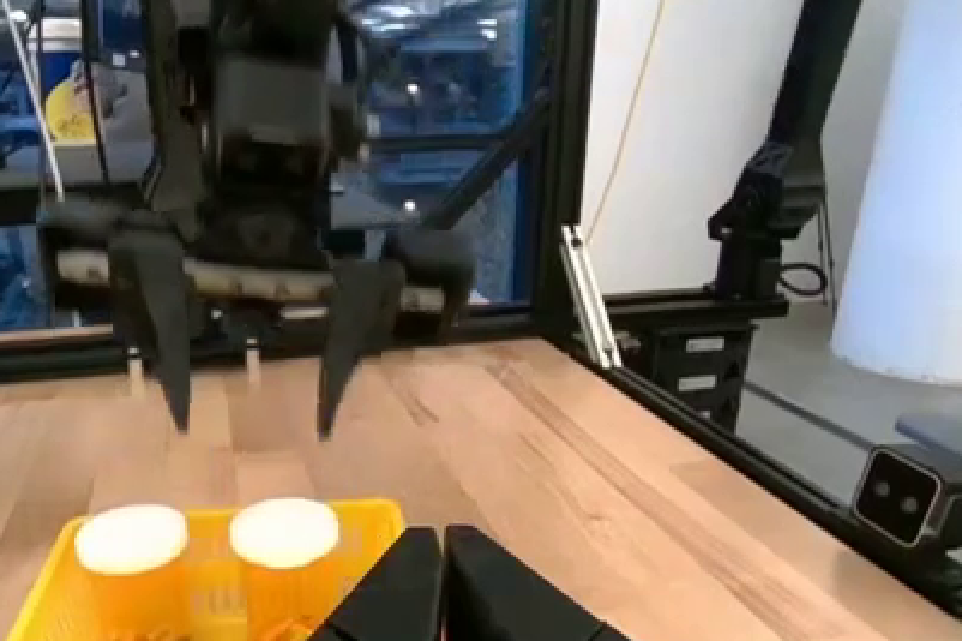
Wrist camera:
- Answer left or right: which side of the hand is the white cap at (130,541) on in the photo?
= left
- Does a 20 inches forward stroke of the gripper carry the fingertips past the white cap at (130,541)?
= yes
